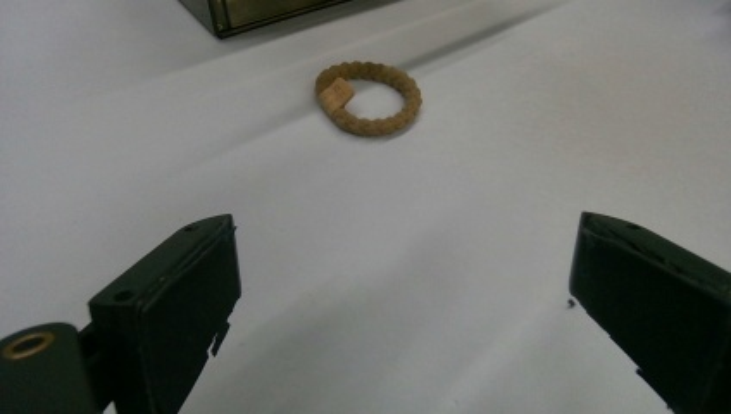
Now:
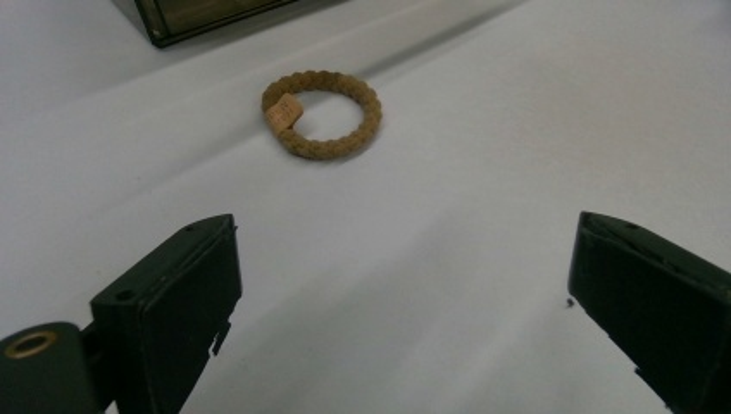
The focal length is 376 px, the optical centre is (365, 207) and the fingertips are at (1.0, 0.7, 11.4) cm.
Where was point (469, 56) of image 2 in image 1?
[496, 55]
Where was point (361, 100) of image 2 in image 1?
[403, 88]
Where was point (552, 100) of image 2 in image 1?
[570, 96]
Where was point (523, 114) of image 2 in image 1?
[544, 107]
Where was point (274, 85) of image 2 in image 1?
[326, 71]
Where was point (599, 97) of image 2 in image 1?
[612, 95]
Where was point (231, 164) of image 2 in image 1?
[289, 137]
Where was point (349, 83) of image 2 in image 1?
[391, 73]
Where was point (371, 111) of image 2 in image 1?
[412, 97]
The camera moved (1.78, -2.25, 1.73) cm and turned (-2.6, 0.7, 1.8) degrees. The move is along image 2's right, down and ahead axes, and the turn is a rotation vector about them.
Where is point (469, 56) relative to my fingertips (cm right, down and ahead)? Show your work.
In image 1: (496, 55)
Lens distortion: small
Without the rotation = (496, 55) rotated by (2.6, -0.7, -1.8) degrees = (488, 31)
Shift in y = 31 - 56 = -25 px
Pixels from centre = 31 - 207 = -176 px
Depth = (focal length * move down - pixels from centre * move ahead) / shift = (376 * (-2.25) - (-176) * 1.73) / (-25) = (-846 - (-304.48)) / (-25) = -541.52 / (-25) = 21.7 cm
Right of the camera = (x - centre x) * depth / focal length = (469 - 365) * 21.7 / 376 = 6.0 cm
Down from the camera = (y - centre y) * depth / focal length = (56 - 207) * 21.7 / 376 = -8.7 cm
Offset = (right, down, depth) - fingertips = (6.0, -8.7, 21.7) - (1.0, 0.7, 11.4) = (5.0, -9.4, 10.3) cm
If I closed now, would that point be between the fingertips? no
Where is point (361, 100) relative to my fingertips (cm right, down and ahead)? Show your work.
In image 1: (403, 88)
Lens distortion: small
Without the rotation = (403, 88) rotated by (2.6, -0.7, -1.8) degrees = (395, 68)
Shift in x = 395 - 361 = 34 px
Pixels from centre = 395 - 365 = 30 px
Depth = (focal length * move right - pixels from centre * move ahead) / shift = (376 * 1.78 - 30 * 1.73) / 34 = (669.28 - 51.9) / 34 = 617.38 / 34 = 18.2 cm
Right of the camera = (x - centre x) * depth / focal length = (361 - 365) * 18.2 / 376 = -0.2 cm
Down from the camera = (y - centre y) * depth / focal length = (100 - 207) * 18.2 / 376 = -5.2 cm
Offset = (right, down, depth) - fingertips = (-0.2, -5.2, 18.2) - (1.0, 0.7, 11.4) = (-1.2, -5.9, 6.8) cm
If I closed now, would that point be between the fingertips? no
